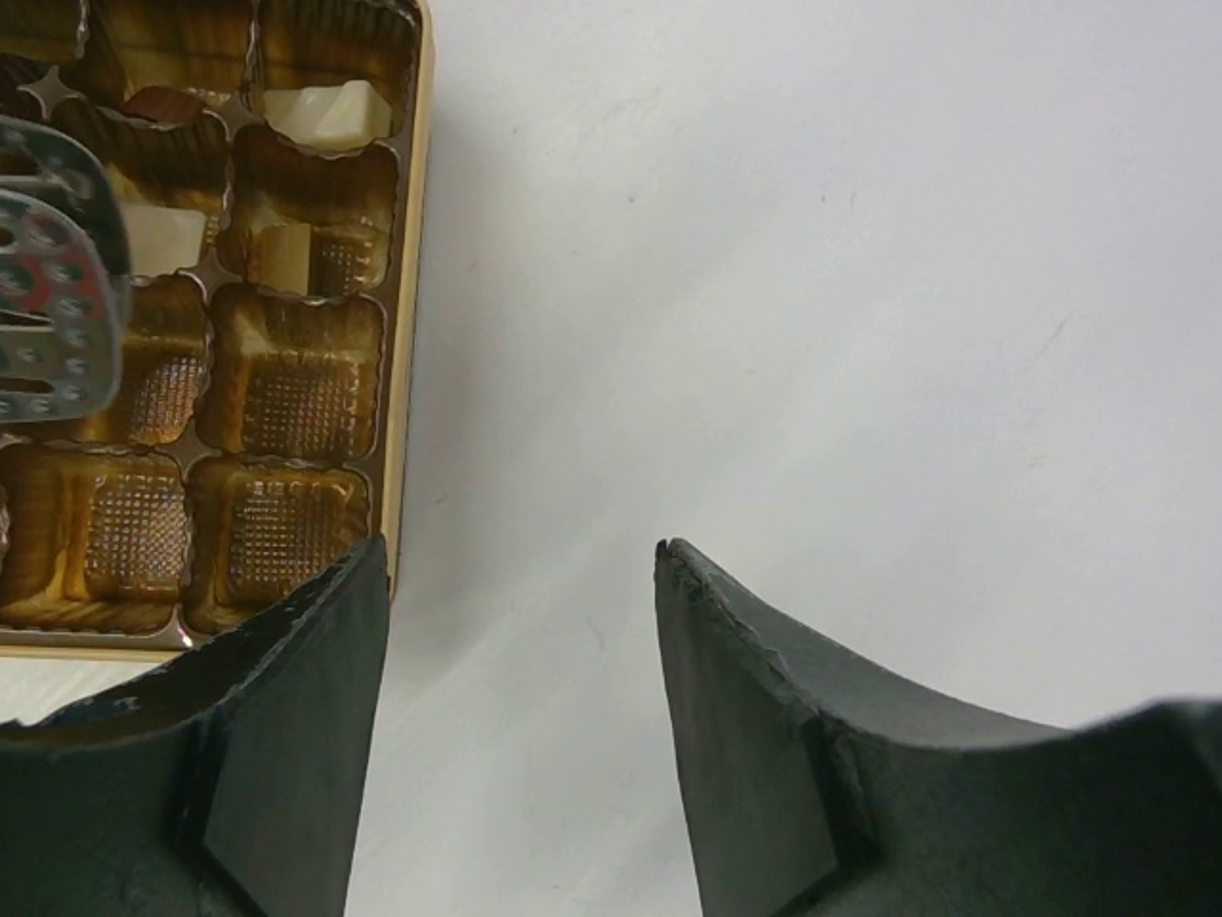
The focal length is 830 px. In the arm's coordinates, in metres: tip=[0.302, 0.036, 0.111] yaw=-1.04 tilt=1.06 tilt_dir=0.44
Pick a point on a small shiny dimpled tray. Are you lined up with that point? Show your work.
Small shiny dimpled tray: at (107, 533)
Where the gripper would land if it went straight down: (469, 573)
Offset right in the picture ≈ -0.101 m
Offset up in the picture ≈ 0.010 m
Picture right, in the arm's axes = (cos(yaw), sin(yaw)) = (cos(-1.04), sin(-1.04)) = (0.506, -0.862)
Picture up, in the arm's axes = (-sin(yaw), cos(yaw)) = (0.862, 0.506)
Move = offset right · picture right + offset up · picture up = -0.101 · (0.506, -0.862) + 0.010 · (0.862, 0.506) = (-0.042, 0.092) m
Goal = tip + move = (0.302, 0.036) + (-0.042, 0.092) = (0.260, 0.128) m
Length of the move = √((-0.042)² + 0.092²) = 0.101 m
Lined up (within 0.02 m)? 0.101 ≥ 0.02, so no
